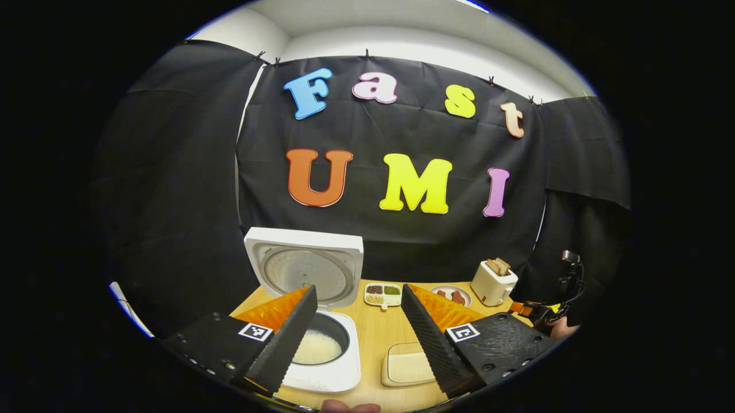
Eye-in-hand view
- farther from camera (the spot at pixel x=488, y=148 vs the spot at pixel x=274, y=236): the spot at pixel x=488, y=148
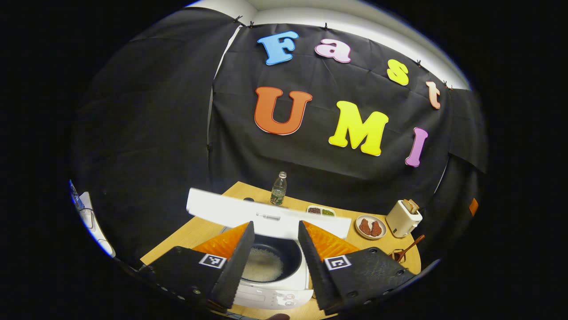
- farther from camera (the pale wooden table near x=199, y=230 vs the spot at pixel x=210, y=103): the spot at pixel x=210, y=103
